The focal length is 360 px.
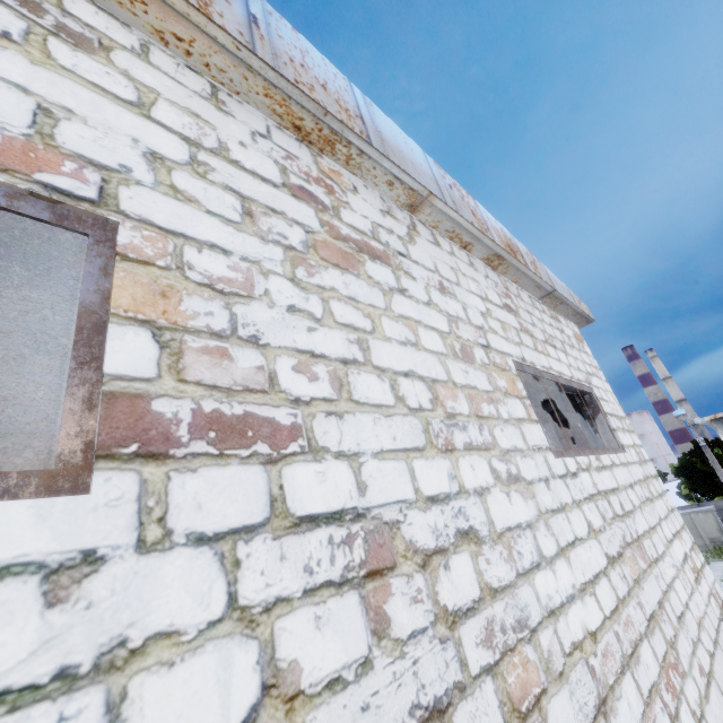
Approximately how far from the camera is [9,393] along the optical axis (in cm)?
457

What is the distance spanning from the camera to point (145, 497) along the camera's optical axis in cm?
109

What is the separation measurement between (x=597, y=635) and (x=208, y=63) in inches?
179

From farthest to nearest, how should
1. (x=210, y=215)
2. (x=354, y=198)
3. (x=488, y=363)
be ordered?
(x=488, y=363)
(x=354, y=198)
(x=210, y=215)

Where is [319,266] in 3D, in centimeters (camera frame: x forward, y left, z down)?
(224, 26, -59)

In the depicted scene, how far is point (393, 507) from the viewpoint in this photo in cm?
174

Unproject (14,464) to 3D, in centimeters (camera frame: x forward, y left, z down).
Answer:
(767, 737, 219)

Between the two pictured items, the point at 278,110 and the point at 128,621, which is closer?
the point at 128,621

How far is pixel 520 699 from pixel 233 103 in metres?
3.79

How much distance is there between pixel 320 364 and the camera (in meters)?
1.85

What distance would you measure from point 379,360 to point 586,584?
7.63 feet

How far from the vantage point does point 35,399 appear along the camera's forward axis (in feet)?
15.5

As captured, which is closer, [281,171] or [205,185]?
[205,185]

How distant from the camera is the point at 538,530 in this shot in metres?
2.56

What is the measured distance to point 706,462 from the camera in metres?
37.4

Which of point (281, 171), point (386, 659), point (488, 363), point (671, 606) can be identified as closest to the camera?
point (386, 659)

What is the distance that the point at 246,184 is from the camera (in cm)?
212

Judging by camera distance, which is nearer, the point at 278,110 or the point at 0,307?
the point at 278,110

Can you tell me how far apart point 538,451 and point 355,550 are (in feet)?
7.64

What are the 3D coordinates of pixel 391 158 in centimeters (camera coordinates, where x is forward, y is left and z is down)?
(320, -27, -180)

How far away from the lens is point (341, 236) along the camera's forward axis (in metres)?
2.60

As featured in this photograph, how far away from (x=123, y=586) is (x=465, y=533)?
64.7 inches

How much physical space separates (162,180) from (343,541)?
182 cm
